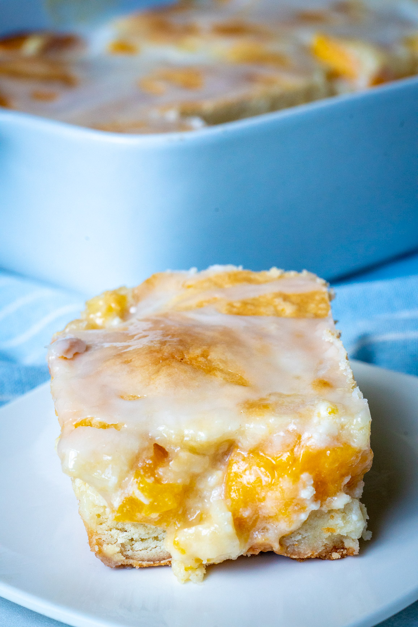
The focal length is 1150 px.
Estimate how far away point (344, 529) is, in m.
0.239
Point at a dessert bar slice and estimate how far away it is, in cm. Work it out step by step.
Position in the image: (212, 421)
Endpoints: (51, 343), (359, 494)
Apparent size = √((359 − 51)² + (494 − 343)²) = 343 px
Actual size ≈ 7.2 cm
Distance from the camera = focal length × actual size / apparent size = 1150 × 7.2 / 343 = 24.1 cm
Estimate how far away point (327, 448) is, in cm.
23.5
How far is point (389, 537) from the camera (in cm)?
24.1
